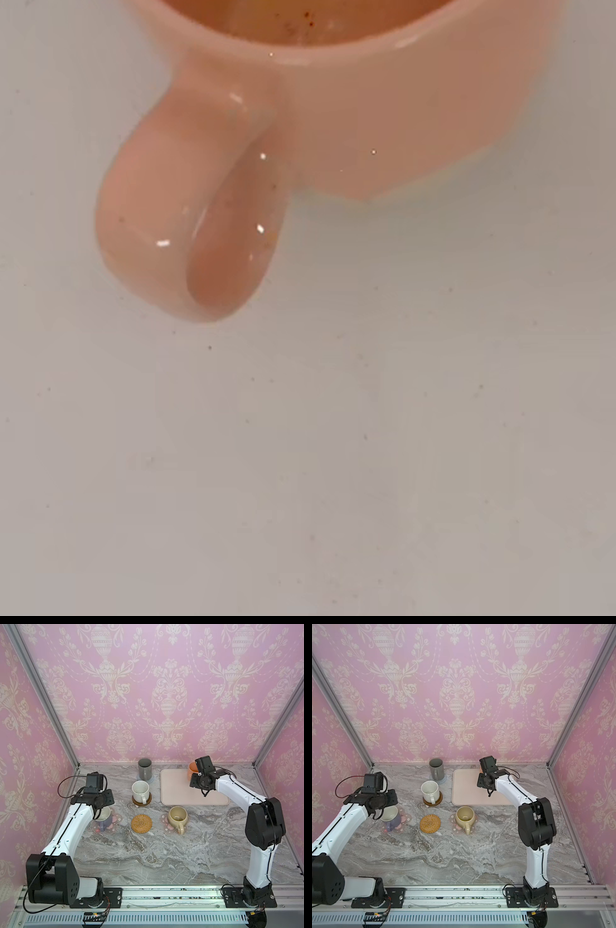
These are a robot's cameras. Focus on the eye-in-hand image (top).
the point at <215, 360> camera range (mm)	220
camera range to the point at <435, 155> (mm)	178
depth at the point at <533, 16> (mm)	146
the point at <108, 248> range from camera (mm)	142
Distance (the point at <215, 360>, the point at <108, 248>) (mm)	82
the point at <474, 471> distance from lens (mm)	206
